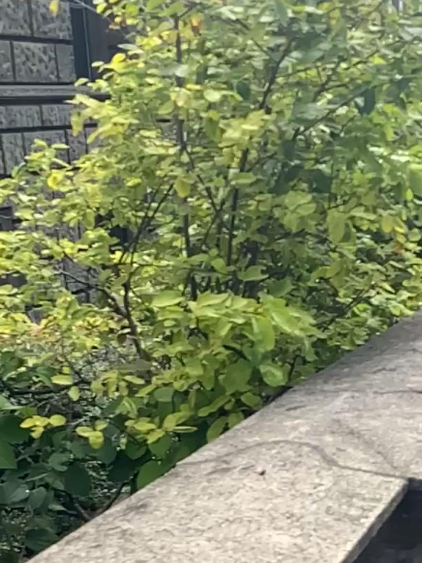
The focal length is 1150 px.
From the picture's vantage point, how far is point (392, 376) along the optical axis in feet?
7.14

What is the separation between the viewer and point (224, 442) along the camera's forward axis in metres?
1.74

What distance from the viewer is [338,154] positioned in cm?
264

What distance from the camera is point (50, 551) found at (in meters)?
1.26

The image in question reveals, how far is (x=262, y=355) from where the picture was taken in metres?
2.49
